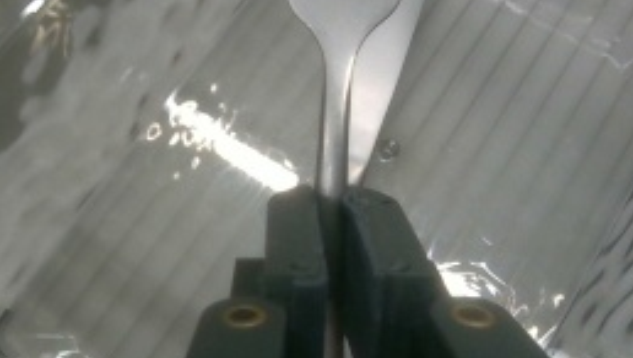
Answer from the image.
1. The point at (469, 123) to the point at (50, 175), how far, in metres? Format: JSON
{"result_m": 0.138}
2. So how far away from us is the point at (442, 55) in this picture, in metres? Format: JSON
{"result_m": 0.198}
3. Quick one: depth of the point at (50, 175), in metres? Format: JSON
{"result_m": 0.148}
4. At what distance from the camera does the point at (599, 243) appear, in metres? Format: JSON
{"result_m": 0.180}
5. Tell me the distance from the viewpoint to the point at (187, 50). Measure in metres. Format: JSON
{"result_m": 0.177}
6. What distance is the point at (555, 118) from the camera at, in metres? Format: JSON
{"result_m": 0.193}
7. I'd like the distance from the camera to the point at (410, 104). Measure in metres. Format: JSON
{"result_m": 0.192}
